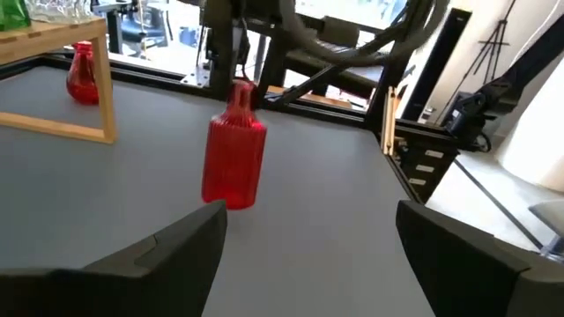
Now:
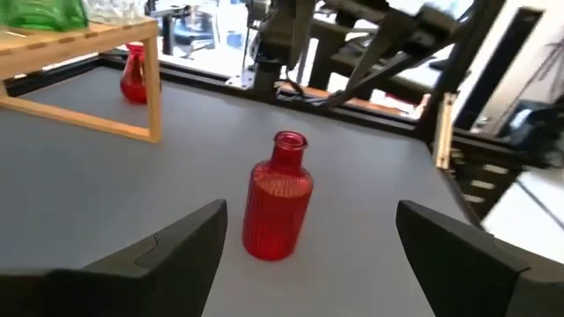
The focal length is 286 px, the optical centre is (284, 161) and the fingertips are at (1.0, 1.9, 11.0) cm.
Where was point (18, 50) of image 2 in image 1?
out of view
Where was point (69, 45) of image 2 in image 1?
[10, 45]
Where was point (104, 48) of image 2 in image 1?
[48, 48]
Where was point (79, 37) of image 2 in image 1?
[22, 37]
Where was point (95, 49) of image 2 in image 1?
[39, 49]
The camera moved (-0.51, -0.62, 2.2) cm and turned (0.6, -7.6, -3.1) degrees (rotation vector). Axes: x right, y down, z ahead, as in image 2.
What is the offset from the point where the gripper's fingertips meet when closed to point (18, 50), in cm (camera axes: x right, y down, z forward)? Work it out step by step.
Same point in image 1: out of view, so can't triangulate
Depth by eye ≈ 18.9 cm
Right of the camera ≈ -17.8 cm
Down from the camera ≈ -7.4 cm
Offset = (right, down, depth) − fingertips = (-17.8, -7.4, 18.9) − (1.0, 1.9, 11.0) = (-18.8, -9.3, 7.9) cm
Between the fingers? no
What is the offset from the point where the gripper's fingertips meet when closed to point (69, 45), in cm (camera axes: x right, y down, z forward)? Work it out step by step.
Same point in image 1: (10, 45)
Lens distortion: small, but the parallax is too slight for a reliable depth
Depth by eye ≈ 22.6 cm
Right of the camera ≈ -17.3 cm
Down from the camera ≈ -9.3 cm
Offset = (right, down, depth) − fingertips = (-17.3, -9.3, 22.6) − (1.0, 1.9, 11.0) = (-18.3, -11.2, 11.6) cm
Between the fingers? no
